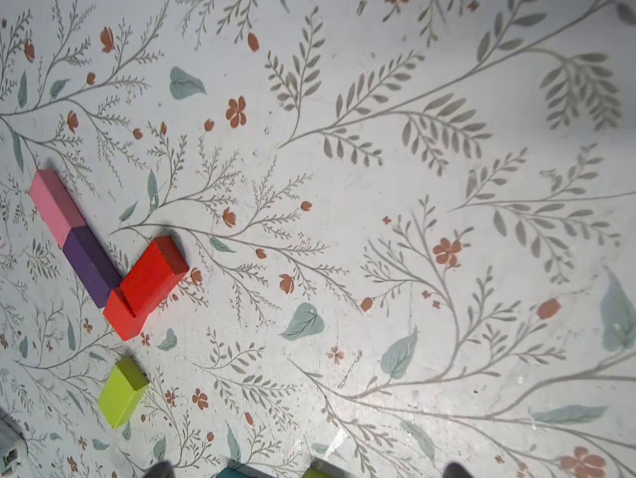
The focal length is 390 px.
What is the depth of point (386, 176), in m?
0.196
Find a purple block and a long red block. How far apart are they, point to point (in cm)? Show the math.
Purple block: at (86, 256), depth ≈ 31.8 cm
Long red block: at (160, 267), depth ≈ 27.4 cm
Difference in the image plane ≈ 7.7 cm
Depth difference = 31.8 − 27.4 = 4.4 cm
Total distance = √(difference in the image plane² + depth difference²) = √(7.7² + 4.4²) = 8.9 cm
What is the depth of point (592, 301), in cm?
16.2
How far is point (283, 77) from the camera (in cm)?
21.4
